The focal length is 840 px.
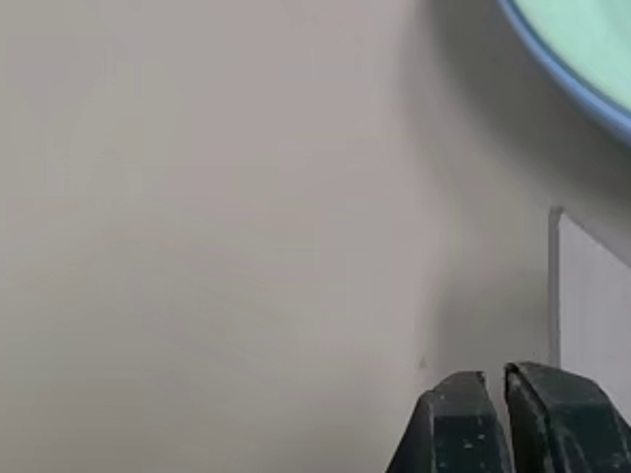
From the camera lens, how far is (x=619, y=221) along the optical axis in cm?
16.1

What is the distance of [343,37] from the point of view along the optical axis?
0.208 meters

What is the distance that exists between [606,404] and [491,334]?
3.11 inches

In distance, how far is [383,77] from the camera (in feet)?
0.649

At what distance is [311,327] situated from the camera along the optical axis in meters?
0.167

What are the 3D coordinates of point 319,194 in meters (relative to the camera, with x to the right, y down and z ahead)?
(0.001, -0.009, 0.184)

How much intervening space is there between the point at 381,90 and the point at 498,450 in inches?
5.25

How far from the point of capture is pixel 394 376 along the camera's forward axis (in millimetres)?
157

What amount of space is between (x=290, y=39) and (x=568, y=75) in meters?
0.076

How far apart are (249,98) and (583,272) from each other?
0.096 metres

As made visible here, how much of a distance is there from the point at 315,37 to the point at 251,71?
0.058 ft

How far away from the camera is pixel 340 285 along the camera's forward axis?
17.1 cm

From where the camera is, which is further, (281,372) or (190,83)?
(190,83)

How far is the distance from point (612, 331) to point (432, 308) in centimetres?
3.9

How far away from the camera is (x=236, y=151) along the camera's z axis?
0.197 metres

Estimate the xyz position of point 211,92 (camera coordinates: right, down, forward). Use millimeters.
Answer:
(-25, -35, 210)

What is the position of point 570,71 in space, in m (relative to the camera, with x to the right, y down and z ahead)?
(0.050, -0.032, 0.161)

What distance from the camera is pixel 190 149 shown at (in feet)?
0.661

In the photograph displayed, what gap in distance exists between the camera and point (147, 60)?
0.223 meters
